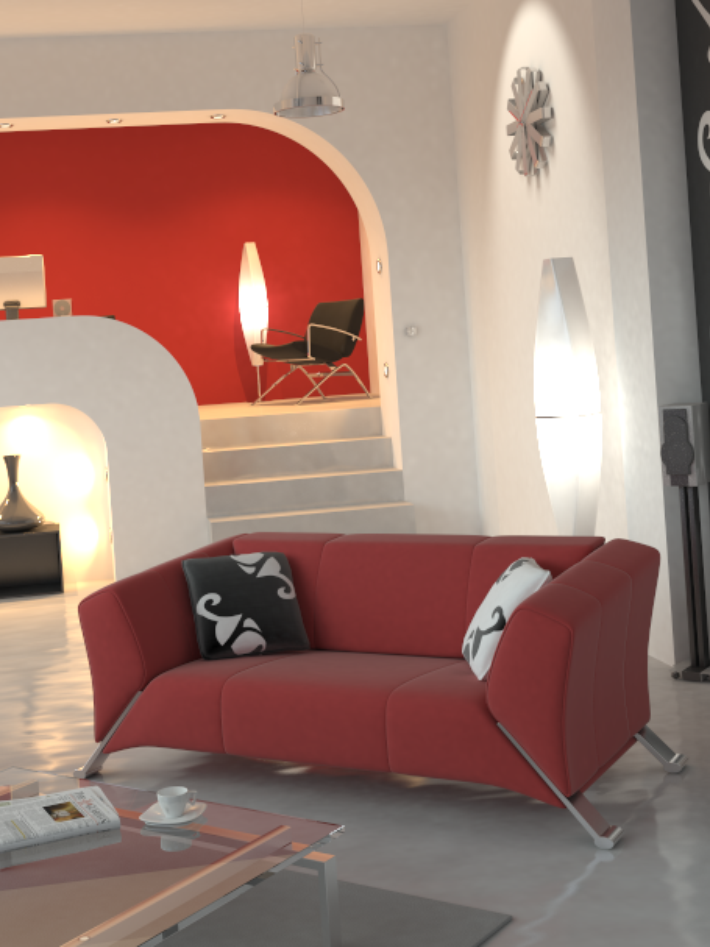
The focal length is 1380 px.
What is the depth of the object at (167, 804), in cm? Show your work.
Edges: (140, 814), (203, 814)
Physical size ≈ 15.7 cm
Size in pixels = 203 − 140 = 63 px
Depth = focal length × physical size ÷ size in pixels = 1380 × 15.7 ÷ 63 = 343.9 cm
